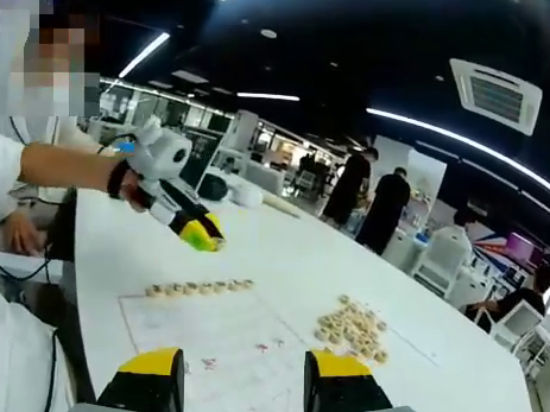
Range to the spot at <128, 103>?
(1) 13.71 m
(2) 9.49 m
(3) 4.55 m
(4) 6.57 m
(3) 4.55 m
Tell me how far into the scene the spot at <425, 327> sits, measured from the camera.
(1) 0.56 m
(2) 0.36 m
(1) 0.56 m
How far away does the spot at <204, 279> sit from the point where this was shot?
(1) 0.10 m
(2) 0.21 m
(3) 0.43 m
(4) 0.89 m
(3) 0.43 m
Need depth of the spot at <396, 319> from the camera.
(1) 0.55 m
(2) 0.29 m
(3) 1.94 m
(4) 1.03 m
(1) 0.55 m
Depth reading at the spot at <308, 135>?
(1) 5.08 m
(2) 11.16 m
(1) 5.08 m
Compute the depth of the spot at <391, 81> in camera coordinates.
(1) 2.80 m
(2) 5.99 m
(1) 2.80 m
